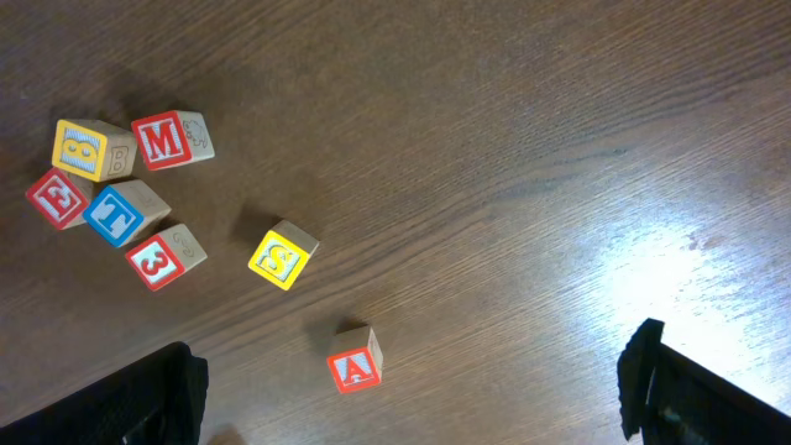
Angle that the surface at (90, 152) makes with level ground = 1 deg
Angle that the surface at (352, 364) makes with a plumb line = 89 deg
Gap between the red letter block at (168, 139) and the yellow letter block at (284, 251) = 2.4 inches
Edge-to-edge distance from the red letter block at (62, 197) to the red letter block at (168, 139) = 1.7 inches
